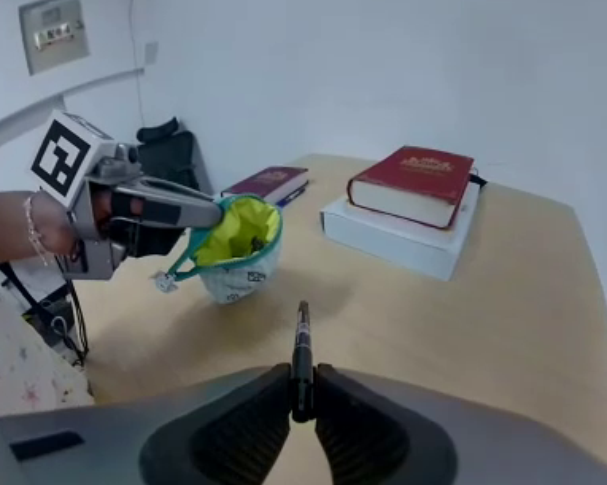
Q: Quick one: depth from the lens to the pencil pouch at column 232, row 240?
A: 262 millimeters
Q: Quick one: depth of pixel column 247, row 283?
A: 278 millimeters
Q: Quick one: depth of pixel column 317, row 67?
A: 803 millimeters
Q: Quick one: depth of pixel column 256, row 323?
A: 326 millimeters
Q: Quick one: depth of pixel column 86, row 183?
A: 160 millimeters
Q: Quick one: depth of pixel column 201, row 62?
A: 1167 millimeters
